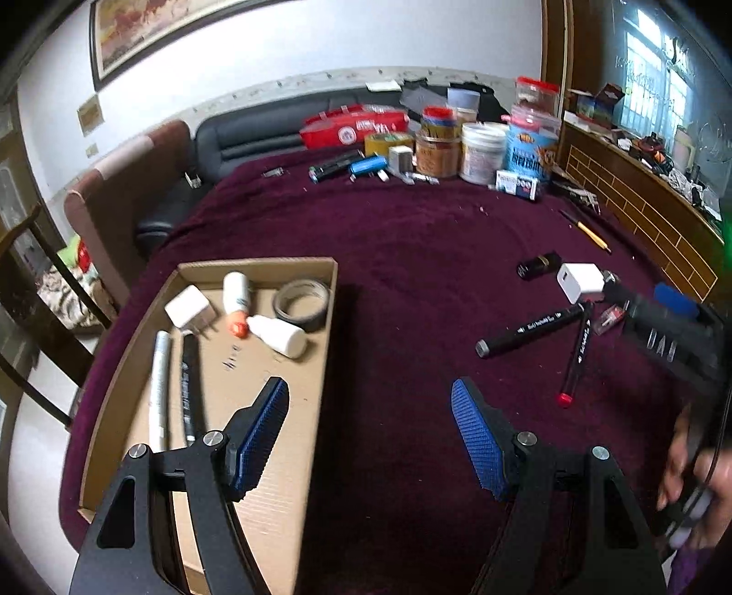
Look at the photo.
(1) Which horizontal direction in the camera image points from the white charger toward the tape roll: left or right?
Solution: Right.
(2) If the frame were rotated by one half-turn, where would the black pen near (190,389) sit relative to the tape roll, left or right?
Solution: Right.
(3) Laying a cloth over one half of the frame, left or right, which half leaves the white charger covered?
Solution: Left.
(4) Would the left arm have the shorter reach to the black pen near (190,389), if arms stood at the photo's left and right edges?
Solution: Yes.
